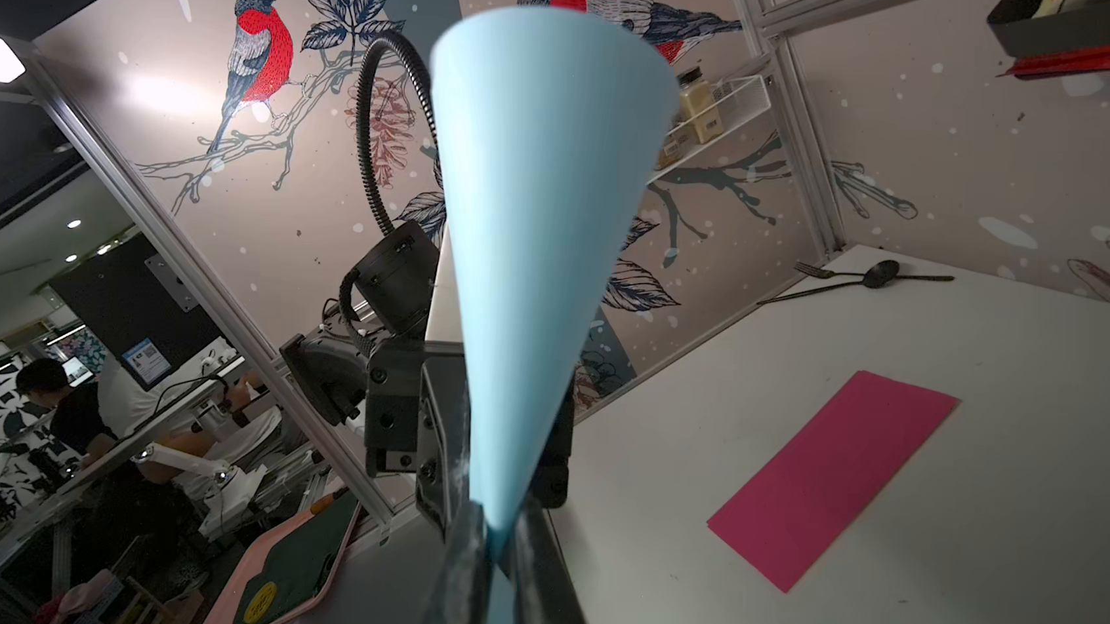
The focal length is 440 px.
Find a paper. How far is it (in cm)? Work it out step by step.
Pixel: (807, 493)
Endpoints: (746, 558), (906, 384)
Apparent span = sqrt((906 - 746)^2 + (558 - 384)^2) = 236 px
True span ≈ 29.6 cm
Depth = focal length * true span / apparent span = 440 * 29.6 / 236 = 55.2 cm
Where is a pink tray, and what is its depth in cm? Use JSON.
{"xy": [256, 554], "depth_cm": 100.8}
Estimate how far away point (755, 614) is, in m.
0.446
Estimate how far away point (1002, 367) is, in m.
0.513
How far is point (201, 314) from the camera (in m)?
0.873
